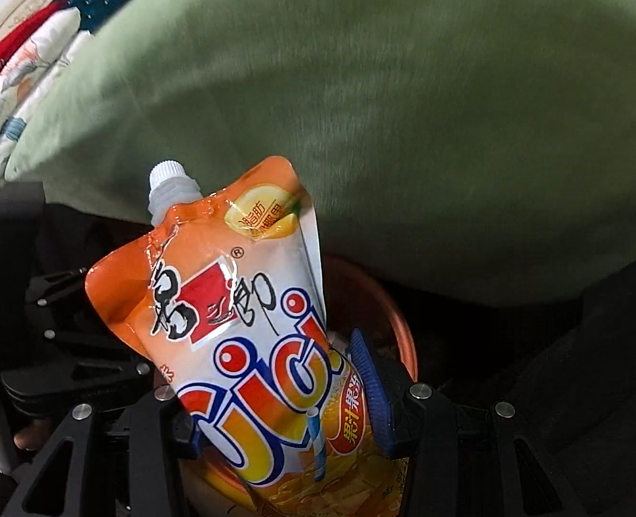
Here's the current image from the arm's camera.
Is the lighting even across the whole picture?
No, the lower corners are quite dark while the pouch and cloth are better lit.
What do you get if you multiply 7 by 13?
91
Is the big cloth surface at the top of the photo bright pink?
No, it's green.
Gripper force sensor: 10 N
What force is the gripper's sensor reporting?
10 N
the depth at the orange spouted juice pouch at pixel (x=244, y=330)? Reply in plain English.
Estimated at 6.9 centimeters.
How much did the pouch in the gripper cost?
The photo can't tell us that.
